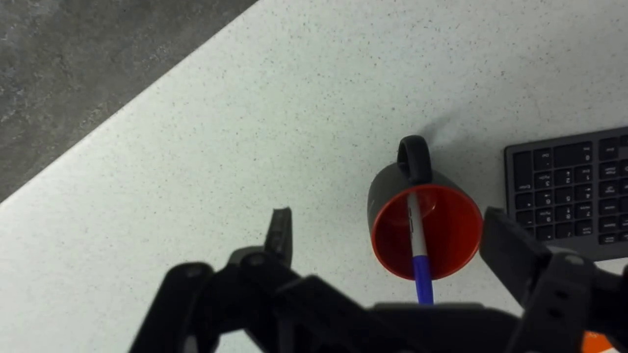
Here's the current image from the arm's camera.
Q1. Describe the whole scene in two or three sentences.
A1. A dark mug with a red-orange inside lies on a speckled white table, with a white and blue marker sitting in it. Part of a dark keyboard is at the right edge, and a grey floor shows in the top left corner. Black gripper parts reach in from the bottom of the view.

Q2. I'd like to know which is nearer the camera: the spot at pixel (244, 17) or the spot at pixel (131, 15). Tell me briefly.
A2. Looks like the spot at pixel (244, 17).

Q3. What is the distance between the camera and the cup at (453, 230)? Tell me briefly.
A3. Somewhere near 328 millimetres.

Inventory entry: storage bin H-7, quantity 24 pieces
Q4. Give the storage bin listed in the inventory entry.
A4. Bin H-7

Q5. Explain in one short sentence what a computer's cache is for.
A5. A cache keeps often-used data close at hand so the computer can get it faster.

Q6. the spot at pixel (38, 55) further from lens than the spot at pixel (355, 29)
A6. yes

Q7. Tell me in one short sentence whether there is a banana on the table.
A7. No, there is no banana on the table.

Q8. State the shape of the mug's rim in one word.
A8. Round

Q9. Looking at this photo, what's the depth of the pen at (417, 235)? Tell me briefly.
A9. Estimated at 325 millimetres.

